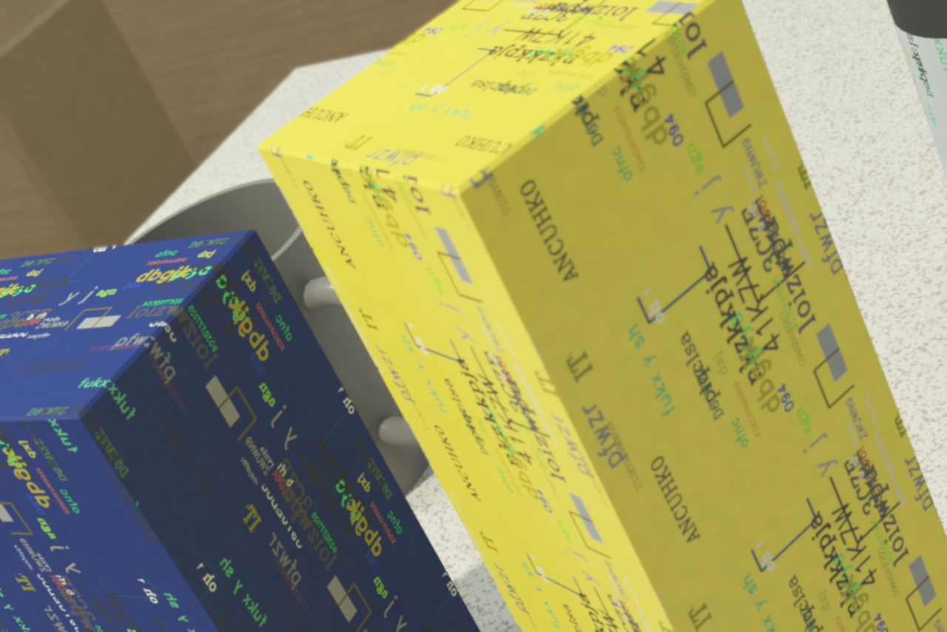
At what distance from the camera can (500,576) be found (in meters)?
0.364

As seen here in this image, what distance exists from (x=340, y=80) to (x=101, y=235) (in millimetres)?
2156

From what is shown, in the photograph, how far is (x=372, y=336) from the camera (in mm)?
335

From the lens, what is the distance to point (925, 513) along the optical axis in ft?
1.116

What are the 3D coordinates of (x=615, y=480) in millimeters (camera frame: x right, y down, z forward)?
(23, 27, 295)

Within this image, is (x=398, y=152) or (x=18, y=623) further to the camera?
(x=18, y=623)

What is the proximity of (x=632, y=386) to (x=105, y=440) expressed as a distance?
12.6 centimetres

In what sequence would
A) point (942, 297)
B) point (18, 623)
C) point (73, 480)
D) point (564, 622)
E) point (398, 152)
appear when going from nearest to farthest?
point (398, 152) < point (564, 622) < point (73, 480) < point (18, 623) < point (942, 297)

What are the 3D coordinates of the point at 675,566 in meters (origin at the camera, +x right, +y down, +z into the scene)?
(0.035, 0.043, 0.306)

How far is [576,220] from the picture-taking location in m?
0.281

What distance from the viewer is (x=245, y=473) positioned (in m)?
0.399

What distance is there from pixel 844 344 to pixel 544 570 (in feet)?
0.235

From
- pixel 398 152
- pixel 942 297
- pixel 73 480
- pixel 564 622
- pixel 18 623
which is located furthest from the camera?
pixel 942 297

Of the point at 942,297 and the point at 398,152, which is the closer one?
the point at 398,152

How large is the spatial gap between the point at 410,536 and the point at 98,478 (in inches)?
3.79

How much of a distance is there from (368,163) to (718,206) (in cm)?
5.9

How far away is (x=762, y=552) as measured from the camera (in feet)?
1.042

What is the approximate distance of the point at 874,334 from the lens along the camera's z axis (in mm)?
571

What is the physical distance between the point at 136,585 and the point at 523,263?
15.8 centimetres

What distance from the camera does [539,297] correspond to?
27.9 cm

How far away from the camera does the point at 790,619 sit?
325 millimetres

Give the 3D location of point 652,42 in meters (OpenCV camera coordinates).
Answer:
(0.028, -0.043, 0.283)

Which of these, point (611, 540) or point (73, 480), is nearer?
point (611, 540)
